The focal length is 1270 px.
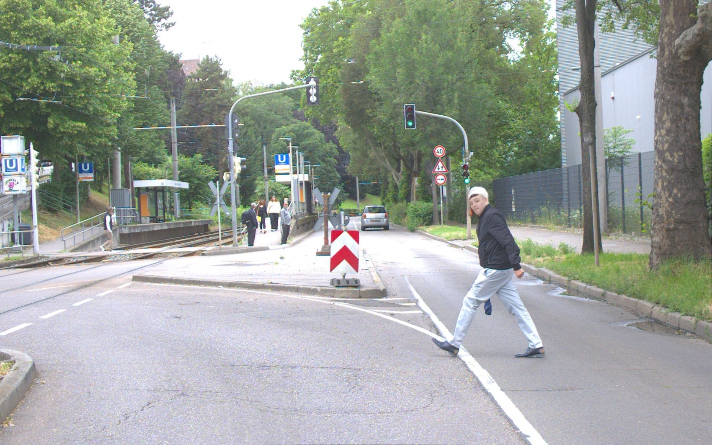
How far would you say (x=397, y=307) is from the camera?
767 inches

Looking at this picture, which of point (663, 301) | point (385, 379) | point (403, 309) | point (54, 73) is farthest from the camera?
point (54, 73)

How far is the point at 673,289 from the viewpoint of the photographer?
18034 mm

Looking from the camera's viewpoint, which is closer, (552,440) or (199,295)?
(552,440)

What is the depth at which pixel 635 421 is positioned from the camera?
9185 millimetres

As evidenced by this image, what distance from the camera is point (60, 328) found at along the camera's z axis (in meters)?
16.1

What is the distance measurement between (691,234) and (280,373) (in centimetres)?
948

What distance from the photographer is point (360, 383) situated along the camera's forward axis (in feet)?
36.0

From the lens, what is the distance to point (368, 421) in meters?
9.17

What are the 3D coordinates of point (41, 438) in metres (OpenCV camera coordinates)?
(-2.02, 1.42, 8.23)

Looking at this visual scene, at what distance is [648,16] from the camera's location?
86.6ft

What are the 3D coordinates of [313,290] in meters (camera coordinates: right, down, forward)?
(-0.69, 1.25, 22.06)

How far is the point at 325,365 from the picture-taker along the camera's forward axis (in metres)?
12.3

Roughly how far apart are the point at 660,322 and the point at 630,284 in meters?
2.62

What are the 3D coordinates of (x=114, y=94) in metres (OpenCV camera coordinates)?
(-11.34, -5.80, 60.17)

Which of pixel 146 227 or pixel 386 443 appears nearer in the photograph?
pixel 386 443

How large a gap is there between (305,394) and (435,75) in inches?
2224

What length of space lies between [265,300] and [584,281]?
6832mm

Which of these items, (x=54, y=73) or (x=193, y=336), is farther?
(x=54, y=73)

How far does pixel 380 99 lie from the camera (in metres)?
75.8

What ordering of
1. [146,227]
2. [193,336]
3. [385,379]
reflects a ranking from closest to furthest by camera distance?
[385,379] < [193,336] < [146,227]

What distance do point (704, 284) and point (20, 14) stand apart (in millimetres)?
45036

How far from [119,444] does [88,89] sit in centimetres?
5117
